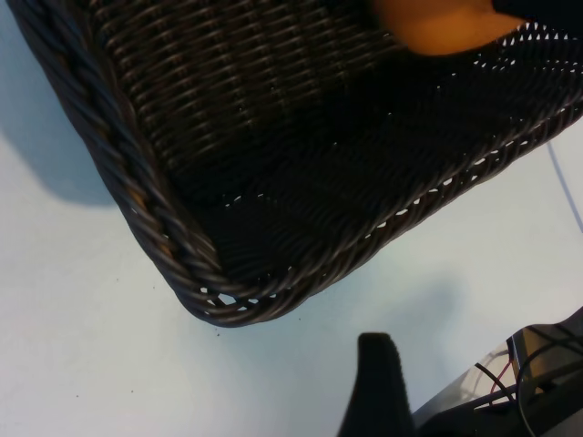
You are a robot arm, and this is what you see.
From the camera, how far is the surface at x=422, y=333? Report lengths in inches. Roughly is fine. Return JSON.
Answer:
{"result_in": 12}
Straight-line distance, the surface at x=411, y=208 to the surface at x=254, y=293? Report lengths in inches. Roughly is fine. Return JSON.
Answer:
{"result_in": 3}
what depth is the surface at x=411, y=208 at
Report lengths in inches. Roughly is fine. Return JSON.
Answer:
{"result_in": 7}
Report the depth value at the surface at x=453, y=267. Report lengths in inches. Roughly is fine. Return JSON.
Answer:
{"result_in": 12}
